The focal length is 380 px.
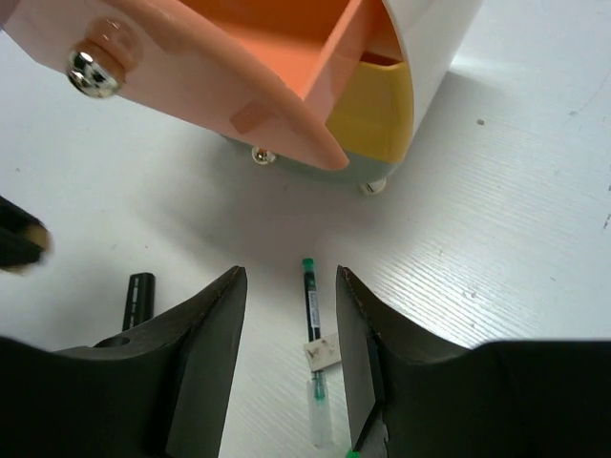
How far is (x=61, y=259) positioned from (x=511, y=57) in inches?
19.47

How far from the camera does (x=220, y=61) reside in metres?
0.121

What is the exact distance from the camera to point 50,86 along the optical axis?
1.651ft

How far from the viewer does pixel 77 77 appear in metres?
0.154

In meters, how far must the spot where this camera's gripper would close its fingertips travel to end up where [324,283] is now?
0.169

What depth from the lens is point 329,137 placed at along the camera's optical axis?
14.3 centimetres

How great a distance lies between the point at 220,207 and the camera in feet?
1.206

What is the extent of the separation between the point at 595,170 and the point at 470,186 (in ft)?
0.311

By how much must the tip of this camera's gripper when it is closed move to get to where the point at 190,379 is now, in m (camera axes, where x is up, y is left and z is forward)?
(-0.014, 0.018, -0.072)

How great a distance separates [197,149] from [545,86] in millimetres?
341

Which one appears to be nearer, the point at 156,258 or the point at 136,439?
the point at 136,439

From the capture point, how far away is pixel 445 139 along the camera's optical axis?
0.335 m

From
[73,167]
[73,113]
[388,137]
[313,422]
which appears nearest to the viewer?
[388,137]

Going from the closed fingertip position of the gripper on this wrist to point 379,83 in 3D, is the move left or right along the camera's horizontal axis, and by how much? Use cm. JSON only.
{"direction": "right", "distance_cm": 4.1}

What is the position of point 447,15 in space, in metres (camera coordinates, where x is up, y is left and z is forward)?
(0.111, -0.072, 0.188)

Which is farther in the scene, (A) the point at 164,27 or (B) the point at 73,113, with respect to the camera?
(B) the point at 73,113

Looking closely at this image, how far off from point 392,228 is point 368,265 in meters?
0.039

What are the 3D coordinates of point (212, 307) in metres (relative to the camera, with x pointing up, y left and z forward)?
(-0.019, 0.025, 0.099)

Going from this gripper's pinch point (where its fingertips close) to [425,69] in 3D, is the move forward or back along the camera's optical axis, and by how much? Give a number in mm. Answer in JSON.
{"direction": "forward", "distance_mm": 35}

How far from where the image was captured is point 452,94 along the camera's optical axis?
350 millimetres

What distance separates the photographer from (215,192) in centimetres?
37.6

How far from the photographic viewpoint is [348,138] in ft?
0.763

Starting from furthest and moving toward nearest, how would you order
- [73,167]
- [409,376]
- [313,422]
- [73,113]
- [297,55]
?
[73,113] → [73,167] → [313,422] → [297,55] → [409,376]

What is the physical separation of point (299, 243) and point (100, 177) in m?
0.254

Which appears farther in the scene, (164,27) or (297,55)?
(297,55)

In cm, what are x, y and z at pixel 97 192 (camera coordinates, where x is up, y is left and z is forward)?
(4.7, 23.2, 41.4)

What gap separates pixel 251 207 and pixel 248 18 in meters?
0.193
